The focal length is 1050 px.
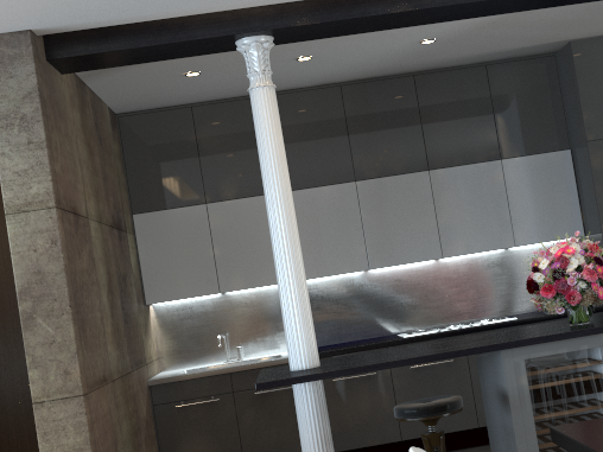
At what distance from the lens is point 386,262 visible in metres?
8.40

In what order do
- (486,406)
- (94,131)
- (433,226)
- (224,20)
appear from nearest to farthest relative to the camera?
(224,20)
(486,406)
(94,131)
(433,226)

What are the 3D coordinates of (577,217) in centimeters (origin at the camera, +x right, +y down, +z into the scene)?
(224, -7, 843)

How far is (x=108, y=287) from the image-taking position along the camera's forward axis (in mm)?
6898

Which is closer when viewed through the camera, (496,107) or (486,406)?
(486,406)

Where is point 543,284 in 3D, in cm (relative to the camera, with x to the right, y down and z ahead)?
(145, 35, 624)

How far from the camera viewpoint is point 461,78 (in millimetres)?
8491

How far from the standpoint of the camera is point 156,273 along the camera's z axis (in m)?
8.38

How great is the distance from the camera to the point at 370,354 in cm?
645

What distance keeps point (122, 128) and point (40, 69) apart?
258 cm

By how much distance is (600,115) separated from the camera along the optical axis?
806 centimetres

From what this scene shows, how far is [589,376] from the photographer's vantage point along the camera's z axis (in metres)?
5.74

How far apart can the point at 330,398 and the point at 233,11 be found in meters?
3.18

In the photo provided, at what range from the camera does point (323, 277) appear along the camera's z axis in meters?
8.40

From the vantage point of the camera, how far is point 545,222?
8.43m

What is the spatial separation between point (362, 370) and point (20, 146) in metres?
2.18

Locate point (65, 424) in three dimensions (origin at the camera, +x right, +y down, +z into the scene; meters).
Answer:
(-1.24, 1.05, 5.64)

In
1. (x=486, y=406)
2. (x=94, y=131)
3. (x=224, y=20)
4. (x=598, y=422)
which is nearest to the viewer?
(x=598, y=422)

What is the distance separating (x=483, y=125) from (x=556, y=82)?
2.30 feet

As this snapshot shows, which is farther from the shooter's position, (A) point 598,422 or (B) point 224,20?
(B) point 224,20

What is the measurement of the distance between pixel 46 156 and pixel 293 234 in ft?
4.71

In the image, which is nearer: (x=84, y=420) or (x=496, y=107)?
(x=84, y=420)

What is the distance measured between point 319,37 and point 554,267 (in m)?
1.98
